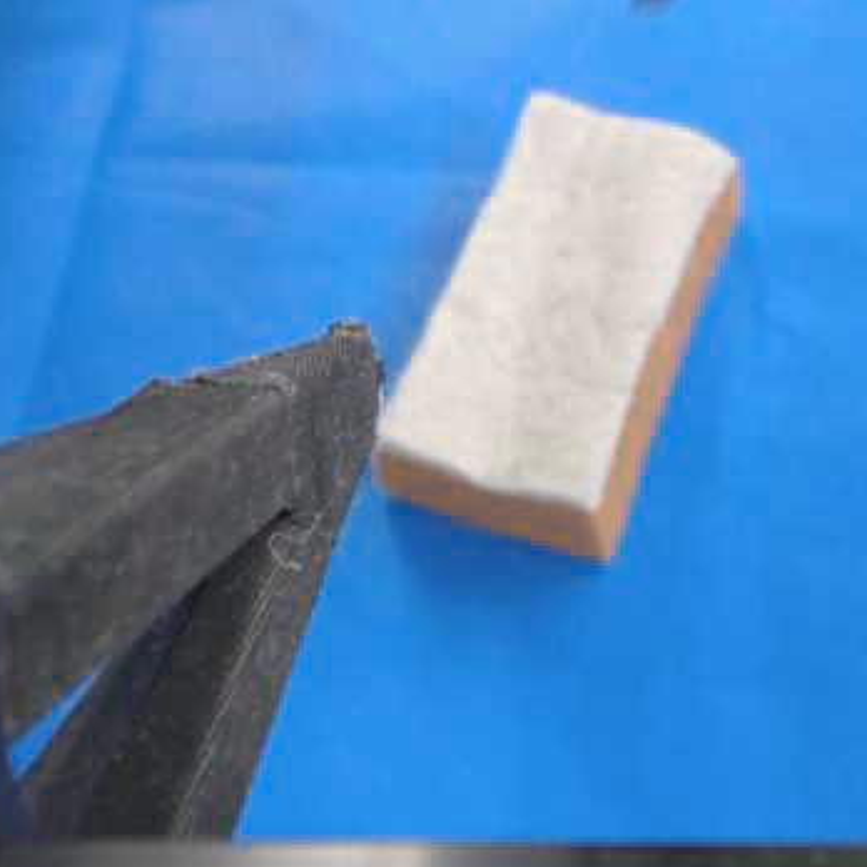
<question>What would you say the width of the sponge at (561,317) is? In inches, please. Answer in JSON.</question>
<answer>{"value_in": 2.4}</answer>
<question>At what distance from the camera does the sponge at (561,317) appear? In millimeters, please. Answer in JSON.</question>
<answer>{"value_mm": 364}</answer>
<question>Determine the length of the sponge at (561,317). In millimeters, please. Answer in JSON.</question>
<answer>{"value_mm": 106}</answer>
